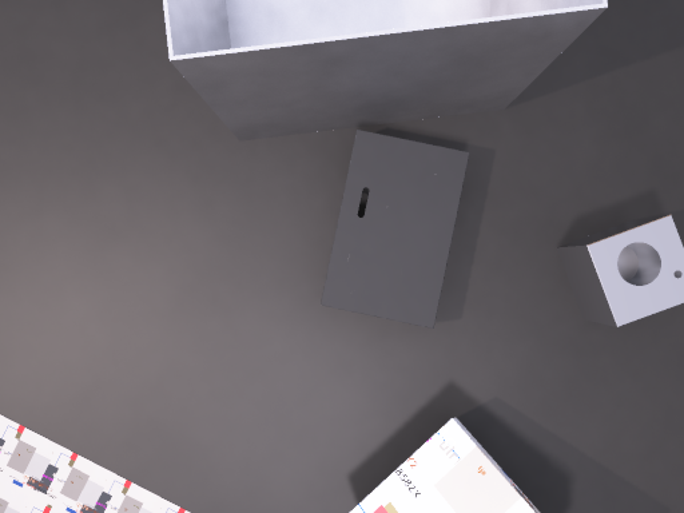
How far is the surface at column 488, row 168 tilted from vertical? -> 90°
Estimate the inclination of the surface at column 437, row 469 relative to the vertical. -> 67°
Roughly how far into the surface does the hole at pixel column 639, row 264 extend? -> 1.0in
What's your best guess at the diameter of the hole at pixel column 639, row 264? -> 1.1in
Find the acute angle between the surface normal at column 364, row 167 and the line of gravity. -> 0°
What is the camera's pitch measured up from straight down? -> 1°
